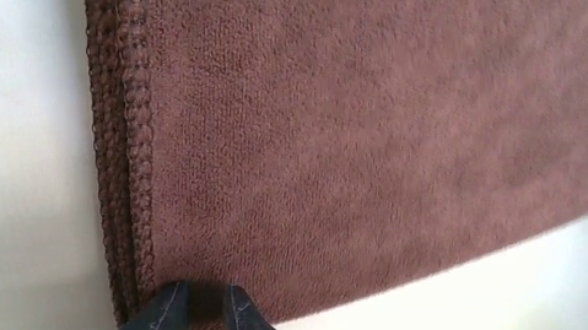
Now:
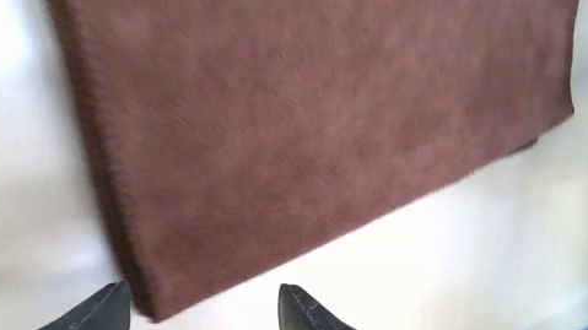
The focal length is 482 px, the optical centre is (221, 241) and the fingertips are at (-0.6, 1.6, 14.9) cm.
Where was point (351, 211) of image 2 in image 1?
[426, 253]
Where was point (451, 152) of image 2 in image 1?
[560, 193]
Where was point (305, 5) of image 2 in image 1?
out of view
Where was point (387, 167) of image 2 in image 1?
[483, 203]
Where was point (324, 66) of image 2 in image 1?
[445, 57]
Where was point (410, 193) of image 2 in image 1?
[502, 238]
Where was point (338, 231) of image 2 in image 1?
[406, 275]
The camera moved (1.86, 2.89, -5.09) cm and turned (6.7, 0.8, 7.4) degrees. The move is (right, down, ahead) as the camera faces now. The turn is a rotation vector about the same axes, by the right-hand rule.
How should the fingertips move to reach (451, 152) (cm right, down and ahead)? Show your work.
Same point in image 1: (560, 193)
Lens distortion: small
With the camera's turn undone = (560, 193) rotated by (-6.7, -0.8, -7.4) degrees = (542, 208)
Parallax in x = 542 - 451 = 91 px
Pixels from centre = 542 - 221 = 321 px
Depth = (focal length · move right - pixels from centre · move ahead) / parallax = (482 · 1.86 - 321 · (-5.09)) / 91 = (896.52 - (-1633.89)) / 91 = 2530.41 / 91 = 27.8 cm
Right of the camera = (x - centre x) · depth / focal length = (451 - 221) · 27.8 / 482 = 13.3 cm
Down from the camera = (y - centre y) · depth / focal length = (152 - 241) · 27.8 / 482 = -5.1 cm
Offset = (right, down, depth) - fingertips = (13.3, -5.1, 27.8) - (-0.6, 1.6, 14.9) = (13.9, -6.7, 12.9) cm
Between the fingers? no
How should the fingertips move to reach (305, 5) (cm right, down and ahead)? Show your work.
Same point in image 1: out of view, so can't triangulate
Depth ≈ 20.5 cm
Right of the camera = (x - centre x) · depth / focal length = (305 - 221) · 20.5 / 482 = 3.6 cm
Down from the camera = (y - centre y) · depth / focal length = (5 - 241) · 20.5 / 482 = -10.0 cm
Offset = (right, down, depth) - fingertips = (3.6, -10.0, 20.5) - (-0.6, 1.6, 14.9) = (4.2, -11.6, 5.6) cm
Between the fingers? no
